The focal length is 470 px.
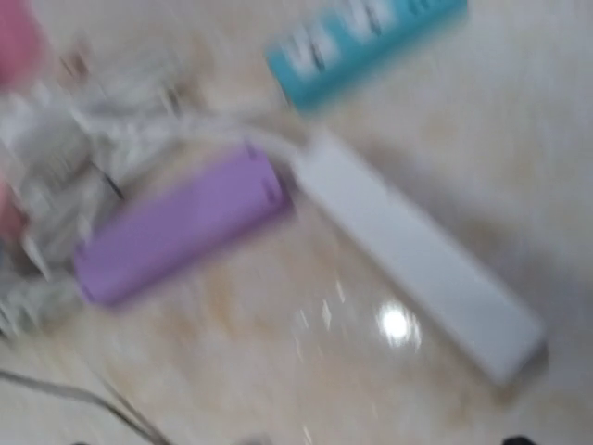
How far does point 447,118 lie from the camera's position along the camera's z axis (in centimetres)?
30.2

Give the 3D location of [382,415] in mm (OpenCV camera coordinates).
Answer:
(49, 105, 245)

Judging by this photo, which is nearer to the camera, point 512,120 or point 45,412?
point 512,120

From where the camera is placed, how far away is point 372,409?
24.8 centimetres

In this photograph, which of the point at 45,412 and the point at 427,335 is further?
the point at 45,412

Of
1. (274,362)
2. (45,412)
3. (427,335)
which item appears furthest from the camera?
(45,412)

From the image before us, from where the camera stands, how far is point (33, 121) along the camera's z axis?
31.1 centimetres

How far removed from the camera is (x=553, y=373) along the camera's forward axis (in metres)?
0.224

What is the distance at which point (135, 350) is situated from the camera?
310 millimetres

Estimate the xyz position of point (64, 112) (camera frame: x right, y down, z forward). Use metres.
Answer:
(-0.166, -0.080, 0.320)

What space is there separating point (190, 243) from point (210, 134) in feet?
0.343

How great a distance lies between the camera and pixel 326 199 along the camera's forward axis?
9.89 inches

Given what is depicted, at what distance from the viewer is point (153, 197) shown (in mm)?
358

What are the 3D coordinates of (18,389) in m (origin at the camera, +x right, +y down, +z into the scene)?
(-0.216, 0.132, 0.330)

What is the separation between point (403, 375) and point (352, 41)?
8.66 inches

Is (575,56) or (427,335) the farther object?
(575,56)

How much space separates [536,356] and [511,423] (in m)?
0.038

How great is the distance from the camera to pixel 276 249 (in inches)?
12.04

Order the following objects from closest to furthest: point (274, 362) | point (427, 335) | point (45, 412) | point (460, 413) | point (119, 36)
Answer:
1. point (460, 413)
2. point (427, 335)
3. point (274, 362)
4. point (45, 412)
5. point (119, 36)

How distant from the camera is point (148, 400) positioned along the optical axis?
292mm

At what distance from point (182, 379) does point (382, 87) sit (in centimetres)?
24.2

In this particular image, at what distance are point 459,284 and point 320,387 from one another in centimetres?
10.4

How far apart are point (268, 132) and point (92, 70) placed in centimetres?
23.7
